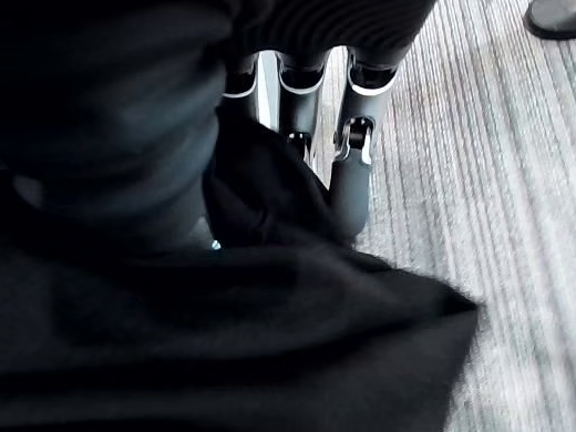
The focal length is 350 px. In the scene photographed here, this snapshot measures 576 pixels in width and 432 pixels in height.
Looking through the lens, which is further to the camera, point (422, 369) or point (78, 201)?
point (422, 369)

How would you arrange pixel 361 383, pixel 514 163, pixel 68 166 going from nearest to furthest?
pixel 68 166
pixel 361 383
pixel 514 163

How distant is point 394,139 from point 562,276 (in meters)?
0.197

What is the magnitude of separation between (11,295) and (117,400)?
27 millimetres

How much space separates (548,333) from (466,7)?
0.353 meters

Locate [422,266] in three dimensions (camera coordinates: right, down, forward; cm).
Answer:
(12.9, 4.9, 34.8)

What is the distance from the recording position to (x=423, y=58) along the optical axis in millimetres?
419

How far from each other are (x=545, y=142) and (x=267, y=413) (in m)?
0.397

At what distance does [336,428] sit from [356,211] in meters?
0.089

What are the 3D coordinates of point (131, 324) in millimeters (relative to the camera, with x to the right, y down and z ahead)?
(-31, 21, 65)

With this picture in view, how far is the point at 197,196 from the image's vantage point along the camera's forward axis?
0.083 meters

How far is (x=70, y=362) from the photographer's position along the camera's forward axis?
0.059 meters

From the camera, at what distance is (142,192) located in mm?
67

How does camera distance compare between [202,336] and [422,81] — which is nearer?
[202,336]

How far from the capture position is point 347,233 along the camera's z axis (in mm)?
132

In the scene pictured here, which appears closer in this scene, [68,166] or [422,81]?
[68,166]

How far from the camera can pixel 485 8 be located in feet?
1.381

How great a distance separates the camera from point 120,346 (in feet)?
0.208

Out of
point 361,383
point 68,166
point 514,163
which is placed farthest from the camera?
point 514,163

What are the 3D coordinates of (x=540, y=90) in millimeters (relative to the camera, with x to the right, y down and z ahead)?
(247, -122, 376)

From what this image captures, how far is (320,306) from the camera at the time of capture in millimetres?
79

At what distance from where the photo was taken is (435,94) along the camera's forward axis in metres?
0.401

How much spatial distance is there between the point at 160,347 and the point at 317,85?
0.118 metres
